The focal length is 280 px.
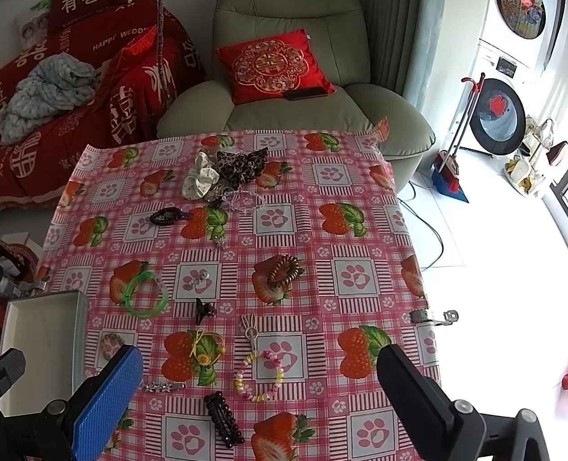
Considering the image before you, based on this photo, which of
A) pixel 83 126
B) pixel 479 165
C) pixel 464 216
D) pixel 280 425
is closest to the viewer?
pixel 280 425

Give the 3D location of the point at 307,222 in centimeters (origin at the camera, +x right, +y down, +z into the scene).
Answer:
(4.2, -1.4, 49.8)

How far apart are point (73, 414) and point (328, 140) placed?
0.699 metres

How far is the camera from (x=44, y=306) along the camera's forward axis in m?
0.360

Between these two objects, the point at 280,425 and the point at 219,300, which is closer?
the point at 280,425

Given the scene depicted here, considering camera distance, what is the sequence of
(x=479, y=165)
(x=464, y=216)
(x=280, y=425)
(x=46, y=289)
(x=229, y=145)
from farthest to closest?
(x=479, y=165), (x=464, y=216), (x=229, y=145), (x=46, y=289), (x=280, y=425)

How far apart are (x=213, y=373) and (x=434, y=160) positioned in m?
1.625

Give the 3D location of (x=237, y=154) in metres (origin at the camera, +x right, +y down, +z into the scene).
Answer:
(-0.095, -0.162, 0.565)

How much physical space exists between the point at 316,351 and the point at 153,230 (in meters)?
0.360

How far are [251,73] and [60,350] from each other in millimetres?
1123

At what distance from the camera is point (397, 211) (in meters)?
0.528

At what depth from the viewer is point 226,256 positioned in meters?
0.452

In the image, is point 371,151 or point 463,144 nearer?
point 371,151

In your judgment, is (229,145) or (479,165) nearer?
(229,145)

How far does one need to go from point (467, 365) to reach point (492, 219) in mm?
940

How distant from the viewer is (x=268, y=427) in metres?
0.291

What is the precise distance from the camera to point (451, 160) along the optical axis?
1307 millimetres

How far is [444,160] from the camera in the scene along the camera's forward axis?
1343mm

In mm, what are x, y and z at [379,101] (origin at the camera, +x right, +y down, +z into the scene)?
(383, -519, 971)

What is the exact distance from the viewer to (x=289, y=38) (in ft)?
3.427

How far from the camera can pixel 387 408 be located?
30.9cm

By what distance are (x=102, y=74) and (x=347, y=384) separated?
72.23 inches

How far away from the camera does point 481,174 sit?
5.235 feet
